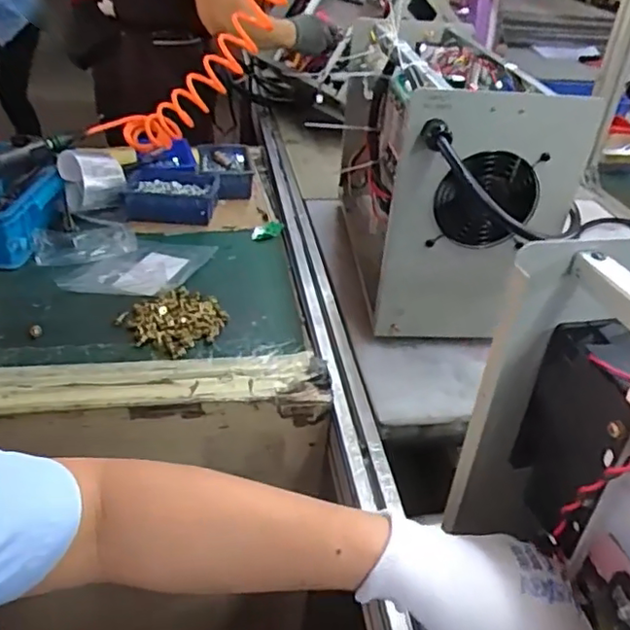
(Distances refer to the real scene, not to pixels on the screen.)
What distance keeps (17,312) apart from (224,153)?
527 mm

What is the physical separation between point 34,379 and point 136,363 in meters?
0.11

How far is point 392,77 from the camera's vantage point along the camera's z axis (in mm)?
857

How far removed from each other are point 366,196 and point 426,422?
0.57 meters

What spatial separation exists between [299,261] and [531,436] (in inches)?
22.78

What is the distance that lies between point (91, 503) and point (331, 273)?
60.1cm

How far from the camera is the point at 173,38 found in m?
1.31

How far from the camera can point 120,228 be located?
0.95m

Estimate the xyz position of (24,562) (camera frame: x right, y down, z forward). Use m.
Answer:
(-0.156, 0.133, 0.325)

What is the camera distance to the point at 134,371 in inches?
26.57

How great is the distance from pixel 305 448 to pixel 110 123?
745mm

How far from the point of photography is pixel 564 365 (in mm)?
376

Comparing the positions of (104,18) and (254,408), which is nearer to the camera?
(254,408)

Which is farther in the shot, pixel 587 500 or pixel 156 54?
pixel 156 54

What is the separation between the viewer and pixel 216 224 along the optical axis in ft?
3.28

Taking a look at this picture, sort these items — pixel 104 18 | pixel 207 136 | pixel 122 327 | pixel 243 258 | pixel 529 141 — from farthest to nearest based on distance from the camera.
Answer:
pixel 104 18
pixel 207 136
pixel 243 258
pixel 122 327
pixel 529 141

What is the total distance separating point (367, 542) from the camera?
1.117 feet

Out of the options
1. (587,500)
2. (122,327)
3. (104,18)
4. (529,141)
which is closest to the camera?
(587,500)

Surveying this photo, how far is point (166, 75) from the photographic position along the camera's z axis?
137.2 centimetres

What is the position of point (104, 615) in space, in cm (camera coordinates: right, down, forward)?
(-30.5, 43.7, 87.7)

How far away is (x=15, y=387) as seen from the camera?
0.64 metres

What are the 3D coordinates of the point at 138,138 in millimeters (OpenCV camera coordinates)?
(-327, -327, 1120)

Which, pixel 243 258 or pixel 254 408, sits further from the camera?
pixel 243 258
